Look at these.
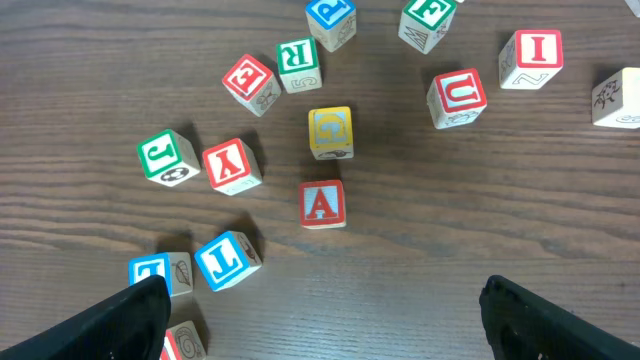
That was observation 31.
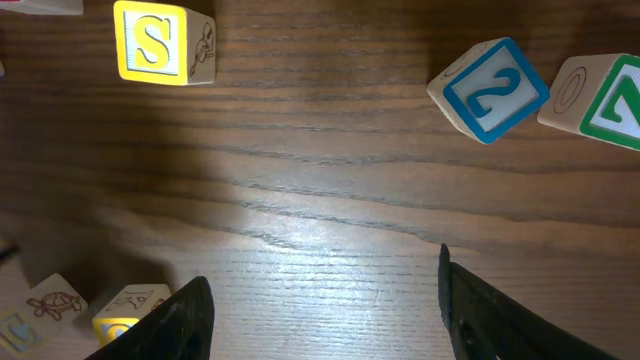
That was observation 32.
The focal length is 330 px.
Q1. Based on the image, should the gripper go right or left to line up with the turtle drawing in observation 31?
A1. right

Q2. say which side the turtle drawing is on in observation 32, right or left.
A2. left

